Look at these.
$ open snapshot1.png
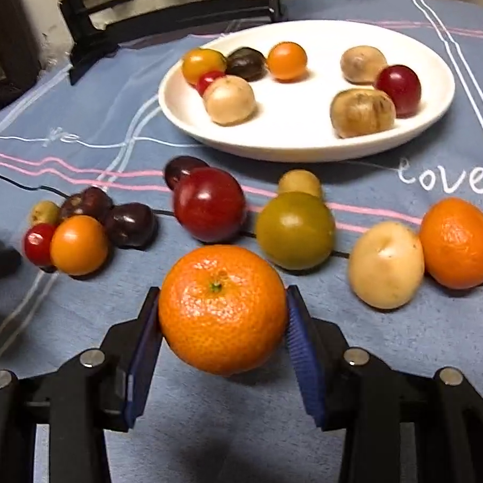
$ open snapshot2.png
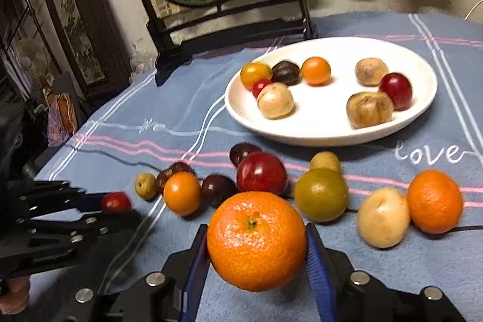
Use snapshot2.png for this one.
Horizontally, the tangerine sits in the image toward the right.
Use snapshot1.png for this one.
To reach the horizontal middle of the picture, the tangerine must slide right.
